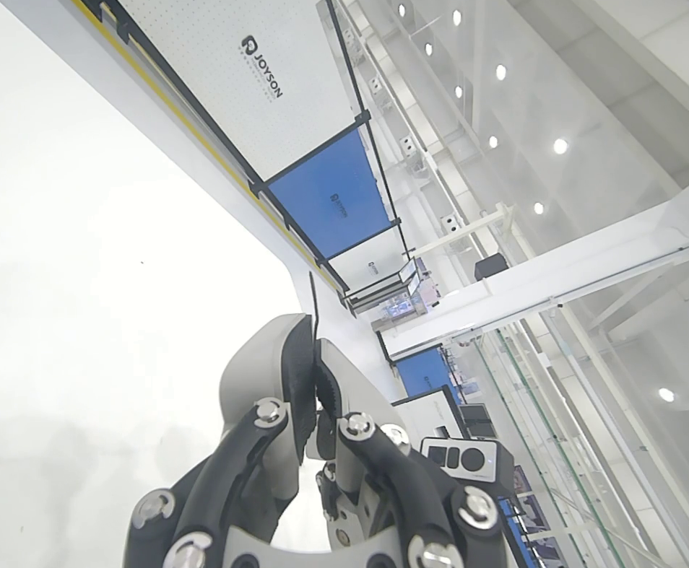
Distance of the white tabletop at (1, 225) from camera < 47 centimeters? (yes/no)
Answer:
yes
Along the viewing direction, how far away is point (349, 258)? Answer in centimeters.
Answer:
approx. 399.7 centimeters
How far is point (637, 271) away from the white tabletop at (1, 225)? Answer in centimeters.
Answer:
approx. 371.5 centimeters
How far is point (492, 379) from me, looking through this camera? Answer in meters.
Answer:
approx. 4.727 meters
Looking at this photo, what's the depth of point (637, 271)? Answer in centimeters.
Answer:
approx. 288.5 centimeters
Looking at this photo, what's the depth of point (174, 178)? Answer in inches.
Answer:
approx. 18.0 inches
